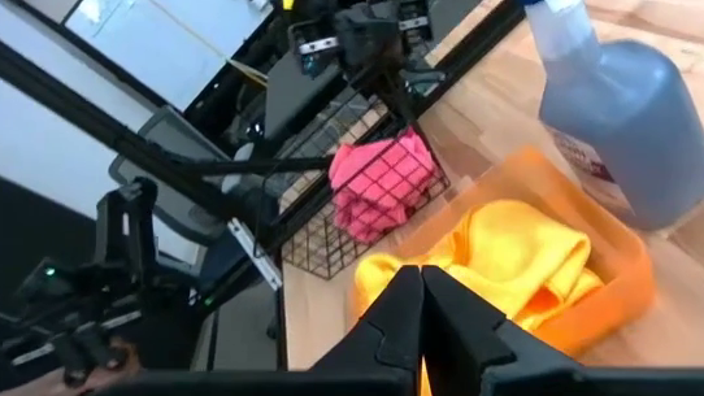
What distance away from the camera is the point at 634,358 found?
0.960 ft

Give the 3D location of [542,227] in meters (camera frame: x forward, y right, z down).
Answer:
(0.335, 0.157, 0.025)

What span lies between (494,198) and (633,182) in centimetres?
14.3

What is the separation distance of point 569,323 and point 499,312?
256mm

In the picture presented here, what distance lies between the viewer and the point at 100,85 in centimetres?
357.8

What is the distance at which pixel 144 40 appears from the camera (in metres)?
3.57

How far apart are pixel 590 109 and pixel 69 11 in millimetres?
4114

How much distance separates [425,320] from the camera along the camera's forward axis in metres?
0.09

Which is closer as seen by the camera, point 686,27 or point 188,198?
point 686,27

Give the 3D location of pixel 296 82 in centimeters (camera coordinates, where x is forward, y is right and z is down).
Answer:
(130.6, -16.4, -34.9)

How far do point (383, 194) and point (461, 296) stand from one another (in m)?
0.48

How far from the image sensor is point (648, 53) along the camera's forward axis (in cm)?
28.9

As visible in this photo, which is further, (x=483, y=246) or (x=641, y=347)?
(x=483, y=246)

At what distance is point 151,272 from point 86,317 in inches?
5.34

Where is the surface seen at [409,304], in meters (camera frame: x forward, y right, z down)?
(0.079, 0.011, 0.020)

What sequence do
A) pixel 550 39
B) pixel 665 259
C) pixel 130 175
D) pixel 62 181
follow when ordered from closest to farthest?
pixel 550 39 < pixel 665 259 < pixel 130 175 < pixel 62 181

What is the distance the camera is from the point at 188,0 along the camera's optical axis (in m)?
3.53

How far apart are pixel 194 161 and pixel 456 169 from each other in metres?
0.45

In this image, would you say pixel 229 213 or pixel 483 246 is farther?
pixel 229 213

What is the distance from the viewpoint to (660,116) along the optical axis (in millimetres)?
279

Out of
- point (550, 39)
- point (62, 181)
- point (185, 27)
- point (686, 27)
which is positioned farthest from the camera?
point (185, 27)

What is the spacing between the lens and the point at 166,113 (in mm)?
2107

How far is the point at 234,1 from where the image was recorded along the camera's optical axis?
3.60 m
